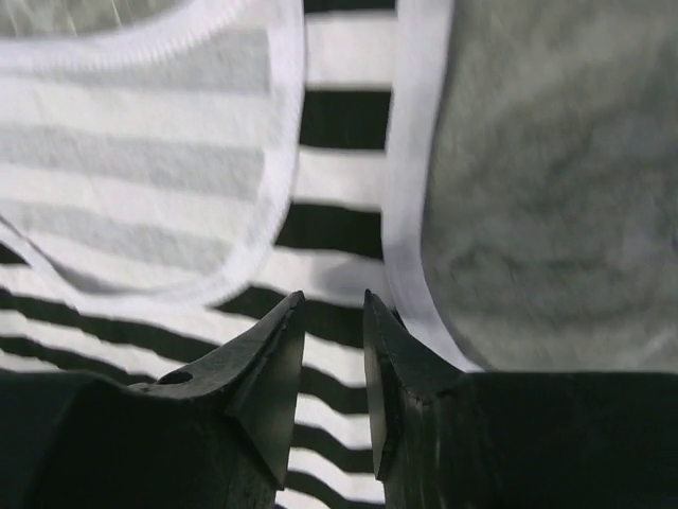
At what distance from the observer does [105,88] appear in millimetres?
160

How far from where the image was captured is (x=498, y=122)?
0.12 meters

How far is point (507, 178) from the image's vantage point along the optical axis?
12.1cm

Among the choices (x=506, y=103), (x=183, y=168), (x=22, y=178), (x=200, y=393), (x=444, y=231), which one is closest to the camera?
(x=200, y=393)

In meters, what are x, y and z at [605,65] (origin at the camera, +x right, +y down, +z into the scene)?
(0.064, -0.046, 0.102)

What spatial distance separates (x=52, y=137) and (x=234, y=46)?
107mm

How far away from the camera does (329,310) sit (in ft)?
0.54

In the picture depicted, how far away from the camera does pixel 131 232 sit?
190 mm

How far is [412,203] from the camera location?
0.14 meters

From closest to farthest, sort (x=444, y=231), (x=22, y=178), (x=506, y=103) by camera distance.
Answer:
(x=506, y=103), (x=444, y=231), (x=22, y=178)

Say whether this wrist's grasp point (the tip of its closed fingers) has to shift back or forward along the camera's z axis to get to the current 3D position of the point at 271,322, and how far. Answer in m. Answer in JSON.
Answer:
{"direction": "back", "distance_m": 0.037}

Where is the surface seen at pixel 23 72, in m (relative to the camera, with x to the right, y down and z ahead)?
(-0.135, -0.075, 0.172)

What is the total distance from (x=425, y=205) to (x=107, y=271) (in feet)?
0.55

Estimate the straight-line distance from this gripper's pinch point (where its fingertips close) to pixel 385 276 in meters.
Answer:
0.02

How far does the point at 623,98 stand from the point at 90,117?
18.8 centimetres

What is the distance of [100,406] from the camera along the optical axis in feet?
0.12

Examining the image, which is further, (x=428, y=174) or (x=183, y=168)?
(x=183, y=168)

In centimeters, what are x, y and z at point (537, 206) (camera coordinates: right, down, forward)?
(5.6, -1.4, 12.2)

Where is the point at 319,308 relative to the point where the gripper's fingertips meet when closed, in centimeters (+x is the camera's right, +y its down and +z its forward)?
(-0.6, 0.4, 1.8)

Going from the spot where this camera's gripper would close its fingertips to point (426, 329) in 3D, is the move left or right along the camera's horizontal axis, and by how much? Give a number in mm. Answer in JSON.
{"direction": "right", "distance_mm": 35}

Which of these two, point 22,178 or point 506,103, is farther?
point 22,178

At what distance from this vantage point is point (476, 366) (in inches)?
6.03

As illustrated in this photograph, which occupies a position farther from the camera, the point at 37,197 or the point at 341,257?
the point at 37,197

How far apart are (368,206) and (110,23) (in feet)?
0.37

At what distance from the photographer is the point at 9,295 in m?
0.26

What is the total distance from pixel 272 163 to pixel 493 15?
8.2 centimetres

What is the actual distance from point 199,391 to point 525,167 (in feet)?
0.34
